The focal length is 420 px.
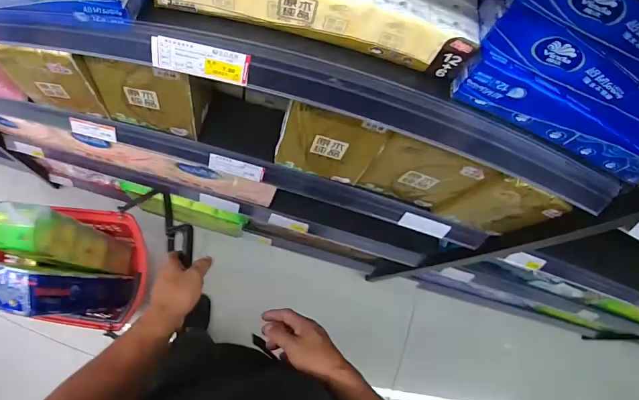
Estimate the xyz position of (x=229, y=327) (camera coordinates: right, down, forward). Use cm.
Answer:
(-46.2, 67.5, 208.0)

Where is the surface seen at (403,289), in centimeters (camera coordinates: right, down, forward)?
(30.7, 30.7, 142.6)

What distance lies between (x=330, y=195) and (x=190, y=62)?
1.255 ft

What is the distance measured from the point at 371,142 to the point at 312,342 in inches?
10.84

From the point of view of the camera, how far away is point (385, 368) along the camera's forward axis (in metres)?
1.79

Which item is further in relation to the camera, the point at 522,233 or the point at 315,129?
the point at 522,233

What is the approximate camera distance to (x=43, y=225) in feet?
2.32

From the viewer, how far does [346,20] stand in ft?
1.17

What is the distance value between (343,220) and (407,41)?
662 millimetres

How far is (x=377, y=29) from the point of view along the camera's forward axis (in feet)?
1.18

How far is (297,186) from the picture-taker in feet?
2.31

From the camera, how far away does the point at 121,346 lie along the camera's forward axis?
388 millimetres

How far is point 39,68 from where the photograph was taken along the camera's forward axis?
0.47 metres

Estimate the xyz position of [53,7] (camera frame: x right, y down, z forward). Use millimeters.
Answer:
(-257, -205, 325)

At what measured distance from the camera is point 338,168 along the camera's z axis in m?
0.64

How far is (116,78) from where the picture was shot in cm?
50.9

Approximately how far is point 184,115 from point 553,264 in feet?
2.44

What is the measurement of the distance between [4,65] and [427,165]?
25.26 inches

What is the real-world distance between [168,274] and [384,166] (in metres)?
0.34
